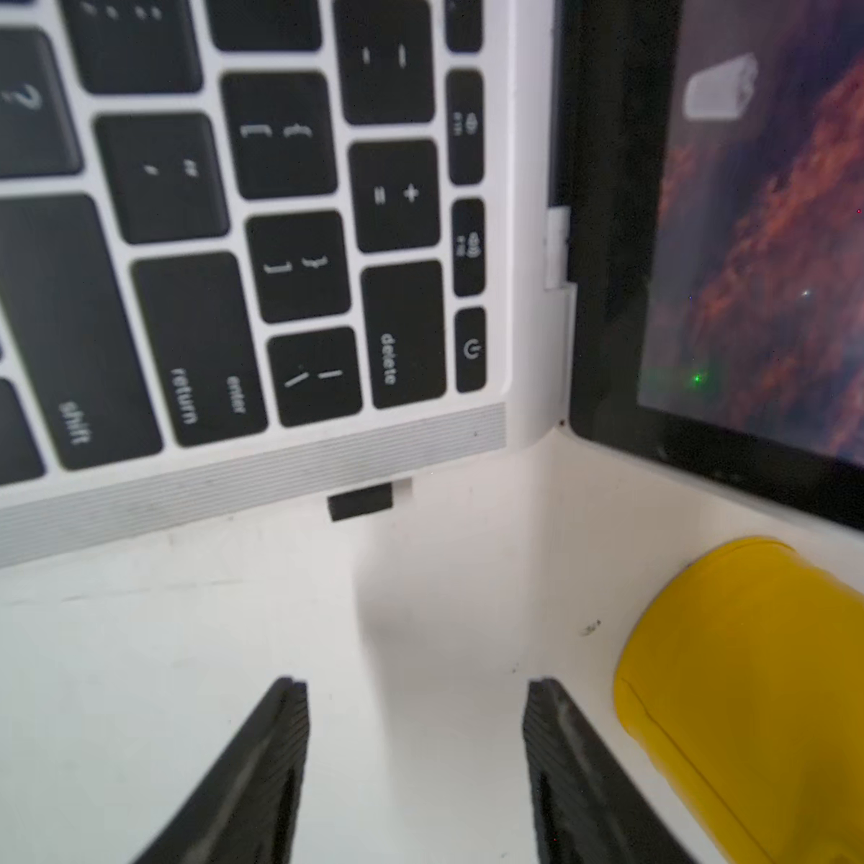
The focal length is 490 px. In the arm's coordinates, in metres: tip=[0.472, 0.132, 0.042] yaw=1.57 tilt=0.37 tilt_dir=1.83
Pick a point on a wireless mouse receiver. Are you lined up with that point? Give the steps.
Wireless mouse receiver: pixel (359, 501)
Where the gripper would land: (366, 594)
Gap right in the picture ≈ -0.002 m
Gap up in the picture ≈ 0.028 m
Picture right, in the arm's axes = (cos(yaw), sin(yaw)) = (cos(1.57), sin(1.57)) = (0.001, 1.000)
Picture up, in the arm's axes = (-sin(yaw), cos(yaw)) = (-1.000, 0.001)
Move = gap right × picture right + gap up × picture up = -0.002 × (0.001, 1.000) + 0.028 × (-1.000, 0.001) = (-0.028, -0.002) m
Target = tip + move = (0.472, 0.132) + (-0.028, -0.002) = (0.444, 0.130) m
Distance to move = √((-0.028)² + (-0.002)²) = 0.028 m
Lined up (within 0.02 m)? 0.028 ≥ 0.02, so no
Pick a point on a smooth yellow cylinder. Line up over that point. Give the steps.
Smooth yellow cylinder: pixel (797, 696)
Where the gripper would land: (366, 594)
Gap right in the picture ≈ 0.110 m
Gap up in the picture ≈ -0.030 m
Picture right, in the arm's axes = (cos(yaw), sin(yaw)) = (cos(1.57), sin(1.57)) = (0.001, 1.000)
Picture up, in the arm's axes = (-sin(yaw), cos(yaw)) = (-1.000, 0.001)
Move = gap right × picture right + gap up × picture up = 0.110 × (0.001, 1.000) + (-0.030) × (-1.000, 0.001) = (0.030, 0.110) m
Target = tip + move = (0.472, 0.132) + (0.030, 0.110) = (0.502, 0.242) m
Distance to move = √(0.030² + 0.110²) = 0.114 m
Lined up before the move (within 0.02 m)? 0.114 ≥ 0.02, so no
